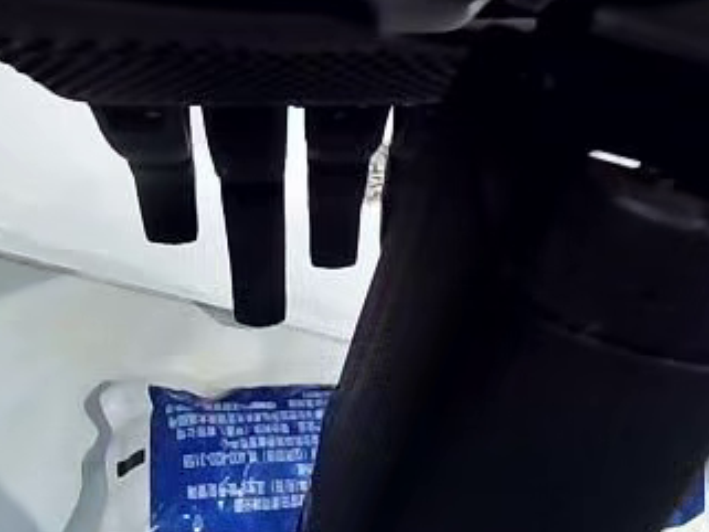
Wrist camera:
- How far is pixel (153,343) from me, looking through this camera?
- 0.206 meters
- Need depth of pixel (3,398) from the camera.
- 0.179 meters
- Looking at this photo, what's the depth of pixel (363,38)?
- 0.058 meters
